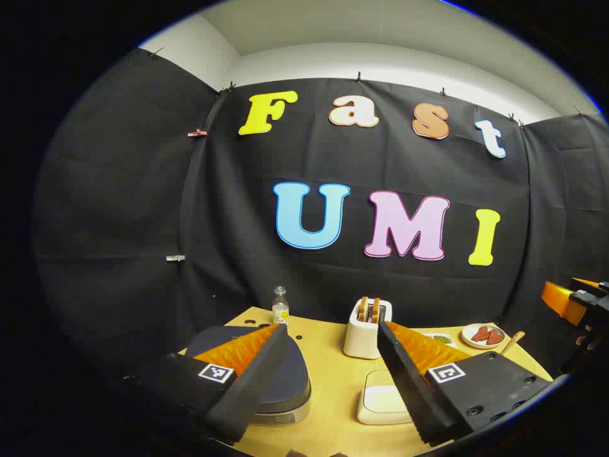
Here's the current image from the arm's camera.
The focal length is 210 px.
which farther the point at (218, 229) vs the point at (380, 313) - the point at (218, 229)
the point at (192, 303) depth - 892 millimeters
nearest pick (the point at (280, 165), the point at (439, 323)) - the point at (439, 323)
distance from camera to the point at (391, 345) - 89 millimeters
